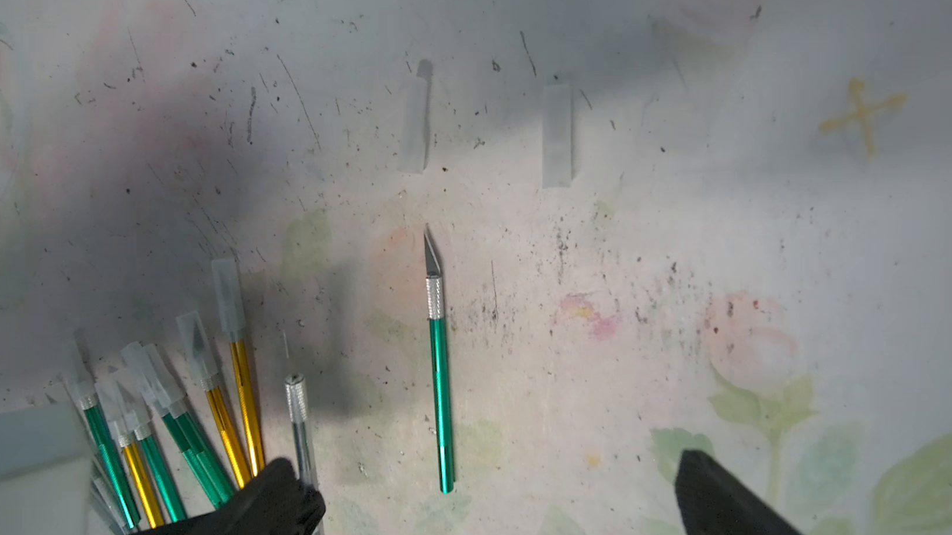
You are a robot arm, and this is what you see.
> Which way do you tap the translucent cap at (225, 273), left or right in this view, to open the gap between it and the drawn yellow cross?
left
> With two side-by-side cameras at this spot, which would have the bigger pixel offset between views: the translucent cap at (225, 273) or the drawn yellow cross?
the drawn yellow cross
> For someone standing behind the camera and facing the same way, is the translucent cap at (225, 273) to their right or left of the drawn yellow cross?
left
